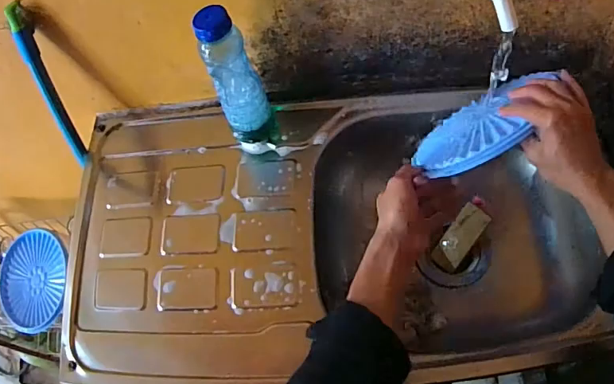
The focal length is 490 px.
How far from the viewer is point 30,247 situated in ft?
2.880

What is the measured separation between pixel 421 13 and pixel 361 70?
0.122 metres

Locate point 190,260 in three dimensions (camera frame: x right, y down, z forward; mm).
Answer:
(-148, 86, 601)

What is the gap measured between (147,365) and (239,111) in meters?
0.331

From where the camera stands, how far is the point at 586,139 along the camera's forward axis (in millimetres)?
408

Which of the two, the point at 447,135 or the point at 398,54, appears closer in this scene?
the point at 447,135

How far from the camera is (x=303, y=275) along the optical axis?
1.877 feet

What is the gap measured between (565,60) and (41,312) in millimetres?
993

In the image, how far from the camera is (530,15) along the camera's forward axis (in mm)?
540

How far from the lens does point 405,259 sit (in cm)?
47.7

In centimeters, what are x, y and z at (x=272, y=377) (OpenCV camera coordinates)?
(-4.5, 20.8, 52.7)

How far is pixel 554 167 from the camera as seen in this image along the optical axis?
1.357 ft

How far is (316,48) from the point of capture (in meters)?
0.607

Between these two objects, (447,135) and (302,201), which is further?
(302,201)

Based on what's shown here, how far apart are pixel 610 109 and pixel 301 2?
0.438 meters

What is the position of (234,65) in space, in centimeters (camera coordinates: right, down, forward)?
(-8.7, -14.3, 55.3)

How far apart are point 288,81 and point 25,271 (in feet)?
2.177

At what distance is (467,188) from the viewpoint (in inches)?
27.91

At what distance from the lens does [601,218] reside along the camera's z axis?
38.5cm

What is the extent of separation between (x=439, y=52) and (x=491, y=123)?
0.167 meters
